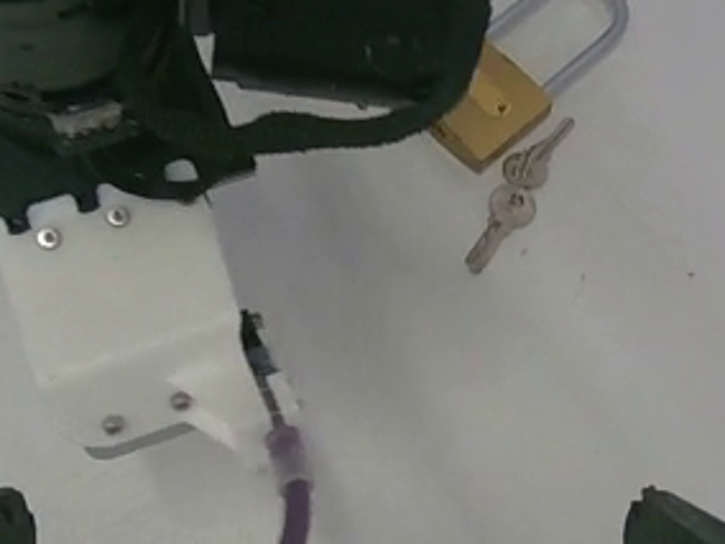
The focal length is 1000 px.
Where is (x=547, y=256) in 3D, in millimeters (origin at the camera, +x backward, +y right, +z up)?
(-427, 78, 6)

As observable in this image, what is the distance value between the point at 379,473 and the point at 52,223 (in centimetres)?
17.1

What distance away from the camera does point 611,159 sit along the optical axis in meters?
0.448

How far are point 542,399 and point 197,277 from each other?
17.9 cm

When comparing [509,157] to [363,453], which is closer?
[363,453]

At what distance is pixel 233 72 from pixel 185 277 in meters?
0.082

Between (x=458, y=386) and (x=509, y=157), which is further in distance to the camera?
(x=509, y=157)

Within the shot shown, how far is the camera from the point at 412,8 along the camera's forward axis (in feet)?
0.644

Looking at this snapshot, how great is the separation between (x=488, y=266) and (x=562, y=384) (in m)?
0.060

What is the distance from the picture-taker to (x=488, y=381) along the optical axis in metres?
0.402

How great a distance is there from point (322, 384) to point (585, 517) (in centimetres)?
11.6

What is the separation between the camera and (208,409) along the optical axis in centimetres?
27.5

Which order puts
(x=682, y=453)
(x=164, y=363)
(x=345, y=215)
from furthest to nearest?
(x=345, y=215) → (x=682, y=453) → (x=164, y=363)

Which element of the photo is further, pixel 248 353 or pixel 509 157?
pixel 509 157

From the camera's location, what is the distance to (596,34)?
0.478 metres

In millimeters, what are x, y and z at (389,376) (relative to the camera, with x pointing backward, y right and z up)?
(-404, 11, -43)

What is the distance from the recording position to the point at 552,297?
16.49 inches

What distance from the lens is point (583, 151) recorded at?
0.450 metres

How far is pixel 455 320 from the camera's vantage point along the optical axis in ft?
1.360

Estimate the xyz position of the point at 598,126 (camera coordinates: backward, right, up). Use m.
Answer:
(-0.456, 0.105, 0.064)

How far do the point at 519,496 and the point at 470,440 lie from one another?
29 mm

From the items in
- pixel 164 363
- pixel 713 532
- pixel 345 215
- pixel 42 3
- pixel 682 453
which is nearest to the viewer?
pixel 713 532

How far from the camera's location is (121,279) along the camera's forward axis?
27.0 centimetres
